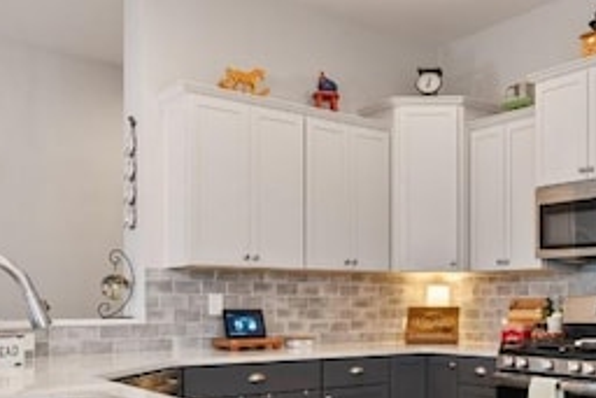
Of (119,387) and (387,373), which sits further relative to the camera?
(387,373)

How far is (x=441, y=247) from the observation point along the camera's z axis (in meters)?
4.78

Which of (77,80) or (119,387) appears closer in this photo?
(119,387)

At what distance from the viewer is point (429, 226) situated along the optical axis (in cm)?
482

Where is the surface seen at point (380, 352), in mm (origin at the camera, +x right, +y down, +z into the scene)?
(469, 873, 4283)

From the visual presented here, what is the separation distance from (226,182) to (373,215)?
983 mm

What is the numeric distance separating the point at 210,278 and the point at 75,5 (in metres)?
2.12

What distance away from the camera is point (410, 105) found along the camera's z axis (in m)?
4.95

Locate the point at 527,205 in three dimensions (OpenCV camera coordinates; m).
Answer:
(1.34, 0.03, 4.36)

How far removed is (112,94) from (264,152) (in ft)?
8.85

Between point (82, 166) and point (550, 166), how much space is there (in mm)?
3954

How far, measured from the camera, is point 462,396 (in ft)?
13.7

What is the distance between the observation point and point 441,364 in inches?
171

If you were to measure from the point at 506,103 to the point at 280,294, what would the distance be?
184 centimetres

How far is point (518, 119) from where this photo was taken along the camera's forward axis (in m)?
4.52

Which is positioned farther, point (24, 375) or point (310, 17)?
point (310, 17)

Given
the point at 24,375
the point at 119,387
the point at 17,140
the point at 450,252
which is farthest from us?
the point at 17,140

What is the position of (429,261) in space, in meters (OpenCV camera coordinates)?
(0.83, 0.39, 4.77)

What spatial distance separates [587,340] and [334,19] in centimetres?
273

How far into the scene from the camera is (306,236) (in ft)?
15.1

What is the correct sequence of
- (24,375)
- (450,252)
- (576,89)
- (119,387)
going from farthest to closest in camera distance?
1. (450,252)
2. (576,89)
3. (24,375)
4. (119,387)

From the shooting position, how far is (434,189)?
483 cm

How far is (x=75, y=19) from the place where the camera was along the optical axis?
5859 mm
